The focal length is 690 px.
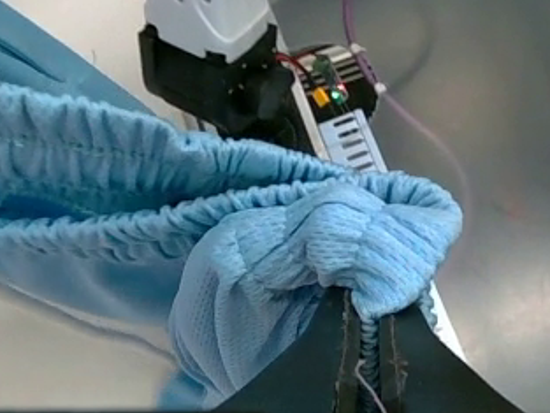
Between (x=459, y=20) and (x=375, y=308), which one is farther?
(x=459, y=20)

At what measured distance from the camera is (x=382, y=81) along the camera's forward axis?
0.583m

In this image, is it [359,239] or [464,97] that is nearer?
[359,239]

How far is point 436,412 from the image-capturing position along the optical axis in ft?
0.241

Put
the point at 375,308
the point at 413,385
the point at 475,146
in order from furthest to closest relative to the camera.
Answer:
the point at 475,146
the point at 375,308
the point at 413,385

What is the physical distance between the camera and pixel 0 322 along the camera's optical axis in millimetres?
573

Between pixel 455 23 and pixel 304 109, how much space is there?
15.6 cm

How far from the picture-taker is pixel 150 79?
47.8 centimetres

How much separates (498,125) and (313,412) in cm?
51.8

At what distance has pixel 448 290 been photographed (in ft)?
1.697

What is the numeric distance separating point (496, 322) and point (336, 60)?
25.6 centimetres

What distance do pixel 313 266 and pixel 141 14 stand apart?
559mm

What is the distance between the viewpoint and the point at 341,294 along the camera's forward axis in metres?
0.124

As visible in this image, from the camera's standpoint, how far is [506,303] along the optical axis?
50.7 centimetres

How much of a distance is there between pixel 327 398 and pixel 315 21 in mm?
566

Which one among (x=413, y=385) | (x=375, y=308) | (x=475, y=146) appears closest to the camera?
(x=413, y=385)

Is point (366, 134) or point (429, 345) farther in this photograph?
point (366, 134)

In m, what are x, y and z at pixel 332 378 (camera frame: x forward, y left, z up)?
(0.087, -0.008, -0.022)

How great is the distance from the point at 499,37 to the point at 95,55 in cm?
35.8

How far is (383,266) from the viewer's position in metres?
0.121

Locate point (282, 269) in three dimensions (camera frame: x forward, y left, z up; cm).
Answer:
(13.8, -0.2, -1.3)

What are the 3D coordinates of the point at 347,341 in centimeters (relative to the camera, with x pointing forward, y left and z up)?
(10.1, -1.1, -2.0)

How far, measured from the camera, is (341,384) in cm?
8.5
